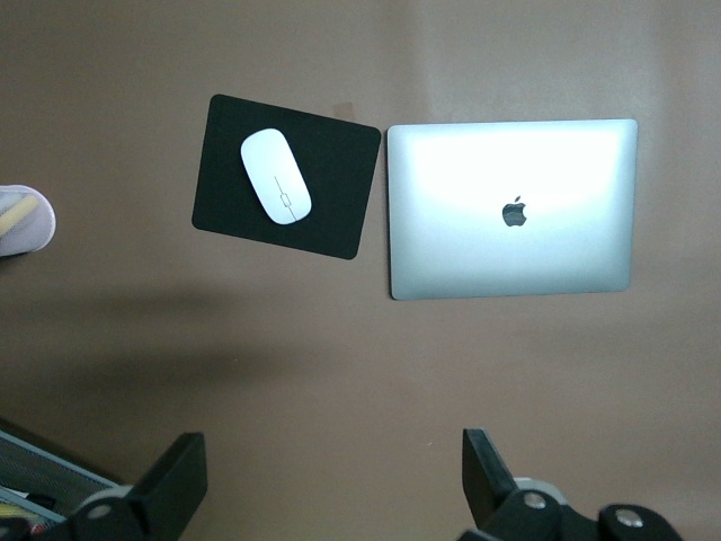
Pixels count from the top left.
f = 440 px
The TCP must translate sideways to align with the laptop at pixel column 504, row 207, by 7.1 inches to the right.
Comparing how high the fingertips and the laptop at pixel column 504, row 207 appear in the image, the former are lower.
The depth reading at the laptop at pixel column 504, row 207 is 20.9 inches.
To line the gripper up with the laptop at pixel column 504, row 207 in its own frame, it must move 4.4 inches up.
